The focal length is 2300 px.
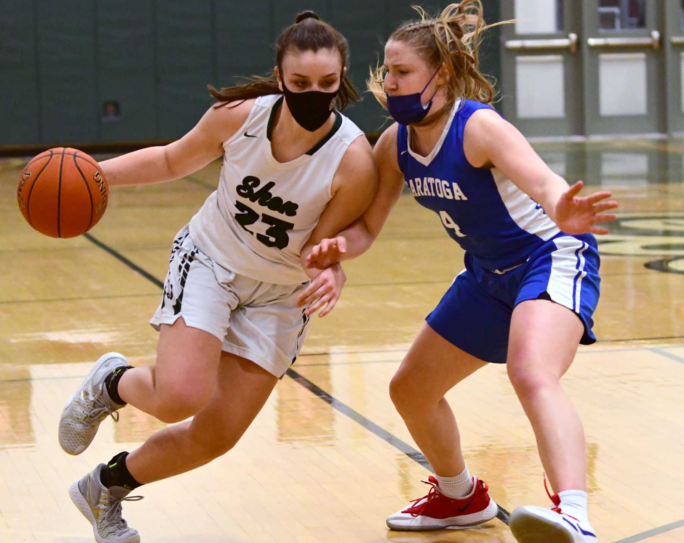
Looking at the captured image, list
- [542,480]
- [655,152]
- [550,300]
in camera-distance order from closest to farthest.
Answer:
1. [550,300]
2. [542,480]
3. [655,152]

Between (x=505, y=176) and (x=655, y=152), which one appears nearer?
(x=505, y=176)

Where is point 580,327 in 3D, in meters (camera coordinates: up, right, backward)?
(-0.13, 0.56, -5.37)

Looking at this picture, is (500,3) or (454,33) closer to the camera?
(454,33)

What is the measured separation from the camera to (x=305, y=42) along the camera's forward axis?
5.79m

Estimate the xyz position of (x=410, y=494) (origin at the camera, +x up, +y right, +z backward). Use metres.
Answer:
(-0.67, 0.21, -6.87)

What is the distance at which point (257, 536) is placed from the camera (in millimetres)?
6266

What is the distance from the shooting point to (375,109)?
103 ft

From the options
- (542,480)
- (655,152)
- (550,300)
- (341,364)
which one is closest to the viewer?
(550,300)

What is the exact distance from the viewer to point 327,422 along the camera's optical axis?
27.2 ft

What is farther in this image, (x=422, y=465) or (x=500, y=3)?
(x=500, y=3)

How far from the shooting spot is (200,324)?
5.92m

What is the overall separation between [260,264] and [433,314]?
0.49 metres

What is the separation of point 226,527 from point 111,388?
0.54 metres

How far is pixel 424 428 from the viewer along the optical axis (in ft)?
20.6

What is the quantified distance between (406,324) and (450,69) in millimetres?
5709

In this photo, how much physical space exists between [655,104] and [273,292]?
26991 millimetres

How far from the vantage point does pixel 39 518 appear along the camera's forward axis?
6481 millimetres

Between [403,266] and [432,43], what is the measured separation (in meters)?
9.17

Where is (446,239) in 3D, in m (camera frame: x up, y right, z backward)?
(0.24, 0.79, -17.22)

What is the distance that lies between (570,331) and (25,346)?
226 inches

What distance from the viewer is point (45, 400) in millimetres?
8880

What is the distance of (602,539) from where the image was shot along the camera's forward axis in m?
6.06
